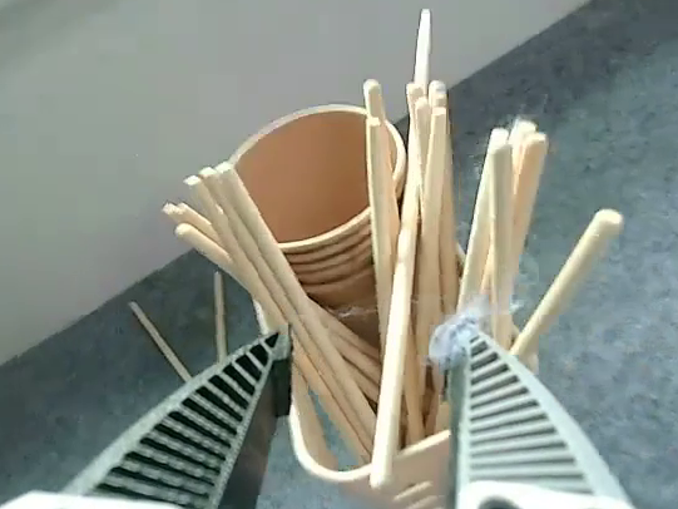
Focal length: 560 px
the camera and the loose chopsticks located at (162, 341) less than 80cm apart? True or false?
true
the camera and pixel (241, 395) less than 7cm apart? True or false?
false
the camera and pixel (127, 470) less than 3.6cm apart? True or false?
false
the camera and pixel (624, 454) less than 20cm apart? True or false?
false
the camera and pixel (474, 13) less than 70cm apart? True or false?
true
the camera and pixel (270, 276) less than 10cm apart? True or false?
false
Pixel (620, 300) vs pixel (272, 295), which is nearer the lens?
pixel (272, 295)
